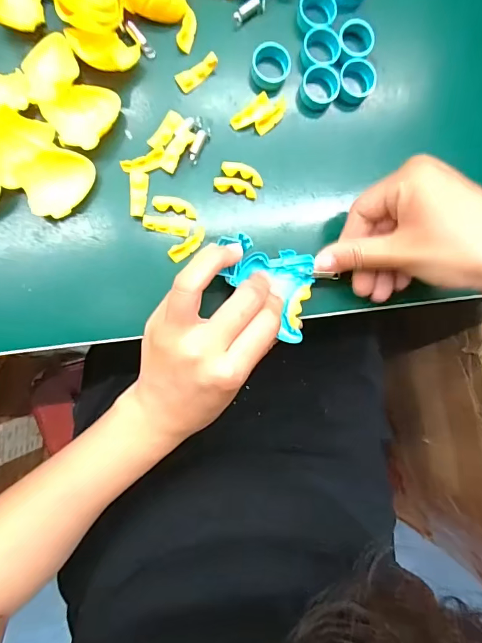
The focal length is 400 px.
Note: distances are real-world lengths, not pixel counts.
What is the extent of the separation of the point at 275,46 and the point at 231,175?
0.09 m

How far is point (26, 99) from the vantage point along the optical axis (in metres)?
0.25

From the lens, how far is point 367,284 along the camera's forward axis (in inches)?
10.49

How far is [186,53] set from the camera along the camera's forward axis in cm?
27.2

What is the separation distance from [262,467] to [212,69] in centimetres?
31.8

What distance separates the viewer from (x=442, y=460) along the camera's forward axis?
53.4 cm

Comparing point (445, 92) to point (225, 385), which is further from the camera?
point (445, 92)

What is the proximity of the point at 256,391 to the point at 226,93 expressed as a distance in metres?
0.25

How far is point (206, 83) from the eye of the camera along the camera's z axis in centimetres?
27.7

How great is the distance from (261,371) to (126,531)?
18.1cm

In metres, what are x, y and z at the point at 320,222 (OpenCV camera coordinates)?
(0.057, -0.071, 0.286)

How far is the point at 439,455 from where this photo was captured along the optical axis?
54.0cm

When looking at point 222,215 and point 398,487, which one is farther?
point 398,487

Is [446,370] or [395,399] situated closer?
[446,370]

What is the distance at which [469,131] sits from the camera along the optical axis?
17.33 inches

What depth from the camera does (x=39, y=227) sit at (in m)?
0.26

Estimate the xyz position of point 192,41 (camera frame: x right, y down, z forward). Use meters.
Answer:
(-0.033, -0.188, 0.270)

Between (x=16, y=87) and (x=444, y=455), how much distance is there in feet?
1.93

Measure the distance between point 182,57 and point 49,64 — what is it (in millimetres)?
85

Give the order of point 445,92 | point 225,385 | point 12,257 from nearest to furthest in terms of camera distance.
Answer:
point 225,385, point 12,257, point 445,92

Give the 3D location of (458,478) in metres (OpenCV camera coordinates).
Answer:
(0.276, 0.199, 0.510)

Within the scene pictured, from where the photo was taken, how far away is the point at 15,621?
41.0 cm

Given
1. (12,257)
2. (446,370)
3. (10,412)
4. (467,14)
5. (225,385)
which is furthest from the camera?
(10,412)
